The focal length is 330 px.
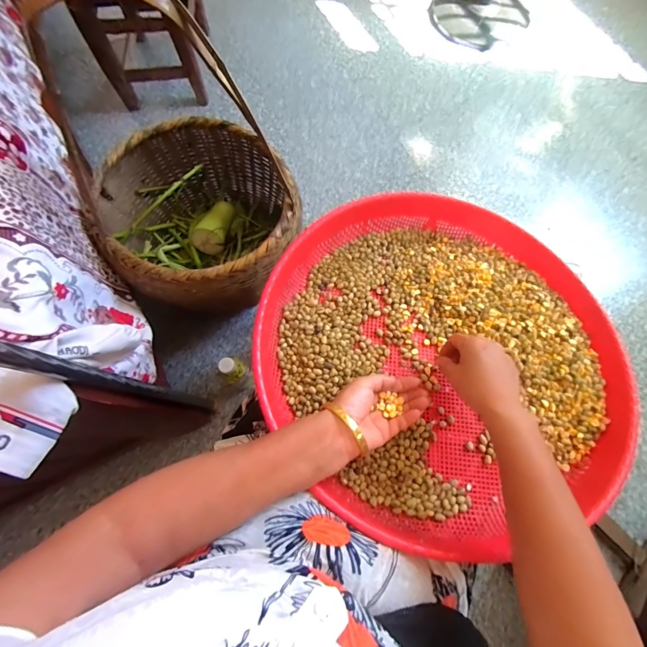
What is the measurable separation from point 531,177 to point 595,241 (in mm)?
264

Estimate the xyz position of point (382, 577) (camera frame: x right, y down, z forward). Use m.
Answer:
(0.052, 0.225, 0.295)

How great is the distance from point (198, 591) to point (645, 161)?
5.008 ft

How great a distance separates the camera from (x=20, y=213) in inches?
17.26

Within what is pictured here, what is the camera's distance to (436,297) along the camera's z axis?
495mm

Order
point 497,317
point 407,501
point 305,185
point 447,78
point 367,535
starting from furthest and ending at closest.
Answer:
1. point 447,78
2. point 305,185
3. point 497,317
4. point 407,501
5. point 367,535

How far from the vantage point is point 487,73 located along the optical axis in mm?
1164

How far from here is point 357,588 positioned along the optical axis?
0.29 m

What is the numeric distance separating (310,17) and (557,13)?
906 mm

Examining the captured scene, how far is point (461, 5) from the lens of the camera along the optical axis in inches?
48.62

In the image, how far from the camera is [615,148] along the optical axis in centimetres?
106.3

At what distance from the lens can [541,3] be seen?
1245mm

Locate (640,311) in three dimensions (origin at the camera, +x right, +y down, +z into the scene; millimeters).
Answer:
(849, -32, 897)

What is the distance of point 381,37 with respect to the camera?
1.22m

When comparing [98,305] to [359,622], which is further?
[98,305]

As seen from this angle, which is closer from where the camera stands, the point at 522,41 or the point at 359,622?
the point at 359,622

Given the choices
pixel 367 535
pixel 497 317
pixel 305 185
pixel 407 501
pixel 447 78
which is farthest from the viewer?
pixel 447 78

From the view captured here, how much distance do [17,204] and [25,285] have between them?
136 millimetres

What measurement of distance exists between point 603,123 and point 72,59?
168.2 cm

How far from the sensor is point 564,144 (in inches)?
42.02

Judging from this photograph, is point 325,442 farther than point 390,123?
No

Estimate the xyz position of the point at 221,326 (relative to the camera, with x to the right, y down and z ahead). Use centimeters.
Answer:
(-26.8, 0.9, 88.3)

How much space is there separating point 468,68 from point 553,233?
2.223 ft
